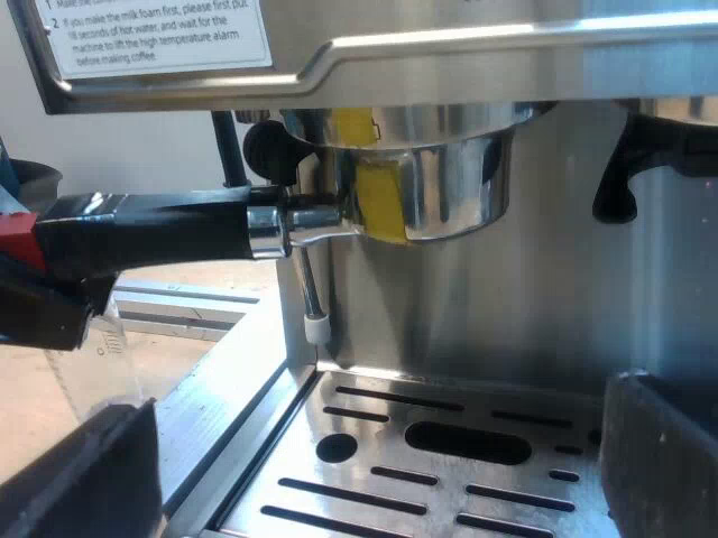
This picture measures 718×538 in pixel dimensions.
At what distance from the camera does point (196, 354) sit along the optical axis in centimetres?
49.9

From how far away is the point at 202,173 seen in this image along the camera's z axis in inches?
50.45

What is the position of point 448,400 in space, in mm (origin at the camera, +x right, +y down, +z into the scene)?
(38, 57, 328)

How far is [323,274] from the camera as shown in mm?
338

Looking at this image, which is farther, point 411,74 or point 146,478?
point 411,74

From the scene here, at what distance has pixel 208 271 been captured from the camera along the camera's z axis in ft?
2.030

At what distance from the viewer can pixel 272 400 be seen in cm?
35.3

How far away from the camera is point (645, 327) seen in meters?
0.293

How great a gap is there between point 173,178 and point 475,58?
48.48 inches

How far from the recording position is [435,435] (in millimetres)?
309

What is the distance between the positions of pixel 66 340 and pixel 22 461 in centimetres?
20.6

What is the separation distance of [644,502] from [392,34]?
0.379 ft

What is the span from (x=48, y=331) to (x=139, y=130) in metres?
1.119

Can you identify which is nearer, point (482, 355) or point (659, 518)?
point (659, 518)

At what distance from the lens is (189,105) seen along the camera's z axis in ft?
0.628

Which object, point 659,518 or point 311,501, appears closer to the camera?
point 659,518

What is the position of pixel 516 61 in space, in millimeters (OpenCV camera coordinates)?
(33, -49, 154)

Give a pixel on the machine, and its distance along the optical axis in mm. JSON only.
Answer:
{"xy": [505, 45], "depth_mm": 152}
